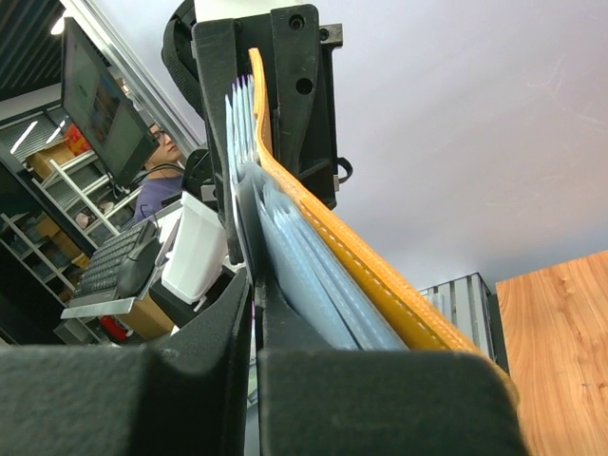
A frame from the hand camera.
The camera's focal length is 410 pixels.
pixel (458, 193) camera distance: 650 mm
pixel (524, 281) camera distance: 640 mm
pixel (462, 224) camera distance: 675 mm
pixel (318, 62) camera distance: 191 mm
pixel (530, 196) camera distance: 623 mm
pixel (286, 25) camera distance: 189 mm
